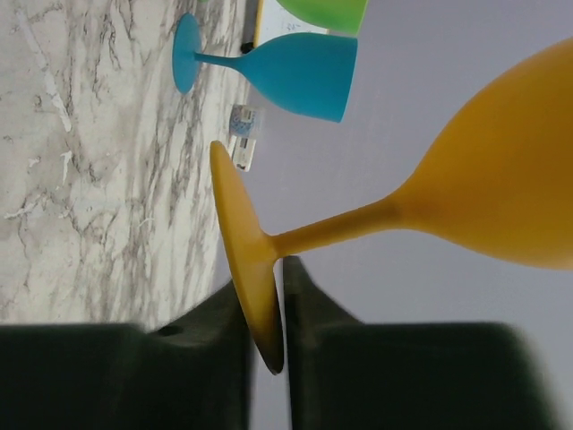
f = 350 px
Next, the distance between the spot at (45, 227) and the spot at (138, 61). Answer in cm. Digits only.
14.1
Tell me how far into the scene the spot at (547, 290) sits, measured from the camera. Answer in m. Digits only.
0.774
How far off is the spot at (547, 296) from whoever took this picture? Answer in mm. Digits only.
775
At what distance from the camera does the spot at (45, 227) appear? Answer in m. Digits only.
0.196
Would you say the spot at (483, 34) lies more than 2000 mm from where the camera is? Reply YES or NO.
NO
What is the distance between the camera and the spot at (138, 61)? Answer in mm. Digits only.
262
